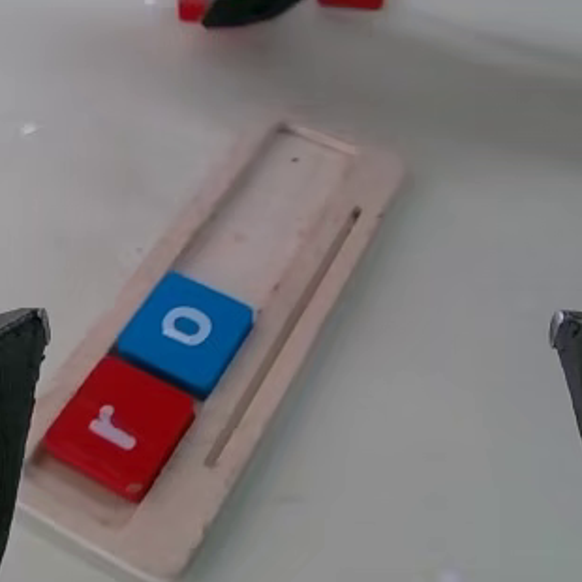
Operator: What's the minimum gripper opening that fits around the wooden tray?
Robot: ~0.060 meters
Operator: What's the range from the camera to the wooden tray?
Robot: ~0.248 meters
